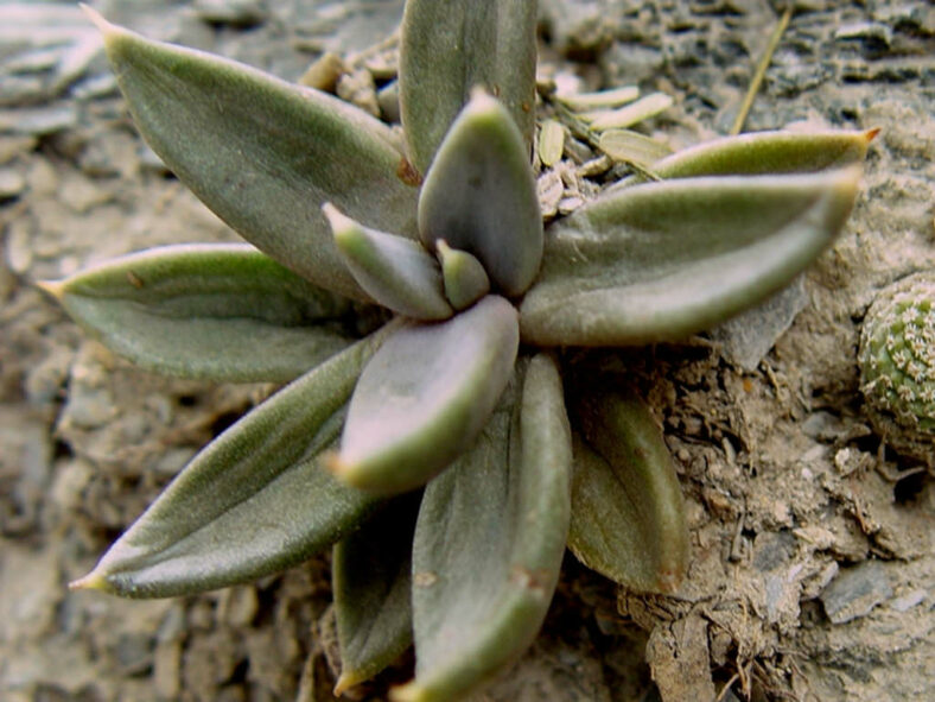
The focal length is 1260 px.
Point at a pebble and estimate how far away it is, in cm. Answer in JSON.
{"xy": [759, 327], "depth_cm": 15.1}
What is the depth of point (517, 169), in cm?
12.6
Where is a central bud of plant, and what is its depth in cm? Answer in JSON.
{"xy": [444, 303], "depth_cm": 13.6}
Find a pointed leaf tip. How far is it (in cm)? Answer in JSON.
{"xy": [484, 196], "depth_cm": 13.0}
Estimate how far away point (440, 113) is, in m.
0.144
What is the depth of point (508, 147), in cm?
12.3
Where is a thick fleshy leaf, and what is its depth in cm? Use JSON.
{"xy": [679, 254], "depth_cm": 12.7}
